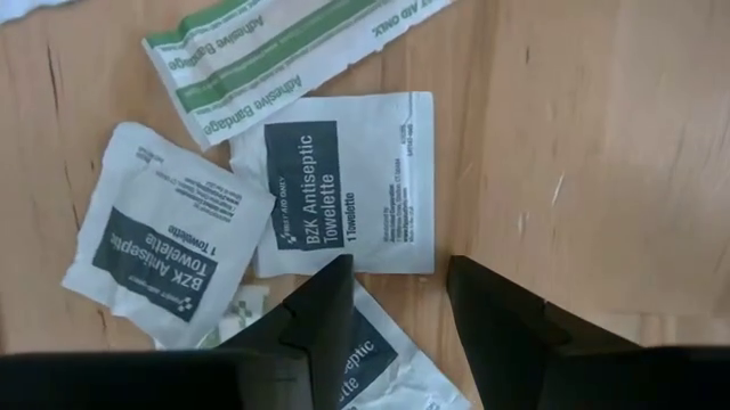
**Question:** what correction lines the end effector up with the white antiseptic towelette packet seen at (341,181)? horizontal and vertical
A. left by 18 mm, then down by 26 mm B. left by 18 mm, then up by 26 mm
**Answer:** B. left by 18 mm, then up by 26 mm

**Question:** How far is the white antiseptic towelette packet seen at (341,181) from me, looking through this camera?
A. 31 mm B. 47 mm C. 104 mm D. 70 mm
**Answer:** C. 104 mm

